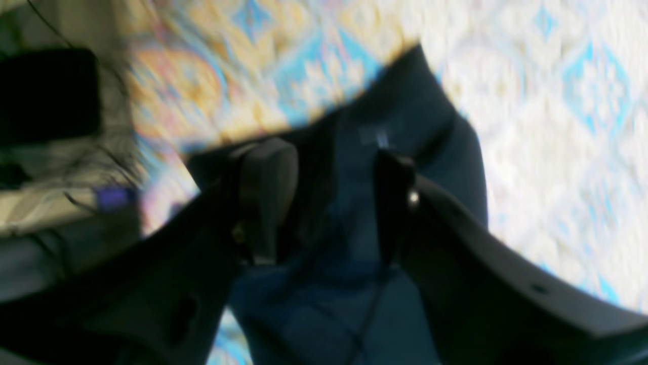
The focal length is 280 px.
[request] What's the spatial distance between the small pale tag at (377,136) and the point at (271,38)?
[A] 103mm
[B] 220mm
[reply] A
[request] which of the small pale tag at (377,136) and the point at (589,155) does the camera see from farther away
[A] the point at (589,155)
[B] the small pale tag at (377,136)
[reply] A
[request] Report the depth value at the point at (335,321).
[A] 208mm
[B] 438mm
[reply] A
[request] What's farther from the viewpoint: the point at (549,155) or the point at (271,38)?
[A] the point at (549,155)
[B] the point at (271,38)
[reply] A
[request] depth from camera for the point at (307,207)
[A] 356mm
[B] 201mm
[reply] B
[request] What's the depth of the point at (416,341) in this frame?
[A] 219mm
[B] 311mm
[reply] A
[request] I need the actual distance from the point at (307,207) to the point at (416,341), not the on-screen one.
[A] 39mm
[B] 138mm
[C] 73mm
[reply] B
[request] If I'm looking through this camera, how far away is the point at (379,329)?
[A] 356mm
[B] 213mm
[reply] B
